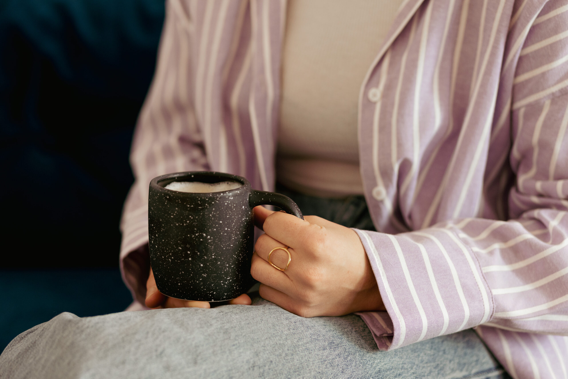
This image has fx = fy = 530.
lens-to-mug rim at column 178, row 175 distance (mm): 452
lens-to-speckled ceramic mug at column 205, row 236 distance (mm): 407
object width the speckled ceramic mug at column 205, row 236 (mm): 94
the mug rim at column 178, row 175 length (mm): 83
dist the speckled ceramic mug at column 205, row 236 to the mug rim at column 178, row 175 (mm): 72
